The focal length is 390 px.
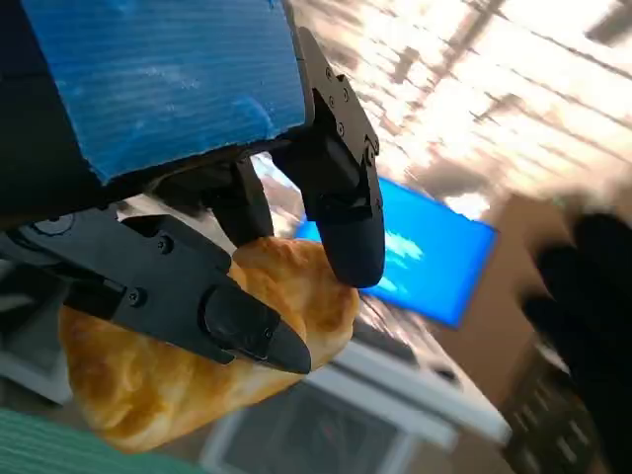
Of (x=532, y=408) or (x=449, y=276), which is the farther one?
(x=532, y=408)

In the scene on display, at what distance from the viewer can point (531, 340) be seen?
298.4 cm

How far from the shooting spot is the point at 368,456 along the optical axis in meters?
1.19

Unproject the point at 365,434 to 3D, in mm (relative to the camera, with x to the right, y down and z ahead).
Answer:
(155, 593, 1174)

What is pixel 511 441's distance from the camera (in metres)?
2.64

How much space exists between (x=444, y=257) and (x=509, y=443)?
2.11 meters

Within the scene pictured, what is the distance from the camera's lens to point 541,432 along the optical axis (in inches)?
97.34

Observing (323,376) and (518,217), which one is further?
(518,217)

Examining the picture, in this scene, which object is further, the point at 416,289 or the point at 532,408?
the point at 532,408

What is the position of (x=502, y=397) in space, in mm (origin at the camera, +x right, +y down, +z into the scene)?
(1462, 1235, 2999)

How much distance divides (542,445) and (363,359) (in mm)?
2140

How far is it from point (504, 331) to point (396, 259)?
7.121 feet

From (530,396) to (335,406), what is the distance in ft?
7.46

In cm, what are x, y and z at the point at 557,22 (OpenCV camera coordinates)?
(171.6, -153.8, 271.3)

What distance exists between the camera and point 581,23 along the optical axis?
2712mm

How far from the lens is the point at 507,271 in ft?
9.82

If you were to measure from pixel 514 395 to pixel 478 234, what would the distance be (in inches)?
86.66

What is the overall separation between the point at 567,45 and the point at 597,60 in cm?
26.1

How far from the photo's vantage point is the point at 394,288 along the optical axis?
1.31 metres

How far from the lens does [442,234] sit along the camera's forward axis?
1.31m

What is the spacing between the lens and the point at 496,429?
0.99m
